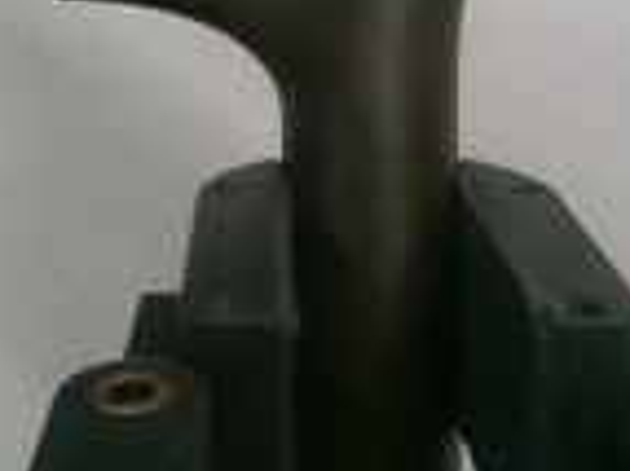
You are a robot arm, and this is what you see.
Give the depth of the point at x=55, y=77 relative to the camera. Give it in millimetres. 251
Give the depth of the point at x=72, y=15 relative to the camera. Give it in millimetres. 261
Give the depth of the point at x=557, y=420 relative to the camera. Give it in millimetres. 72
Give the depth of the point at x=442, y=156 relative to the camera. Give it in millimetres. 90
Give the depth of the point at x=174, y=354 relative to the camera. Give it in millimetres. 73
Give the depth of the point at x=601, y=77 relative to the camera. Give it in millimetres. 246
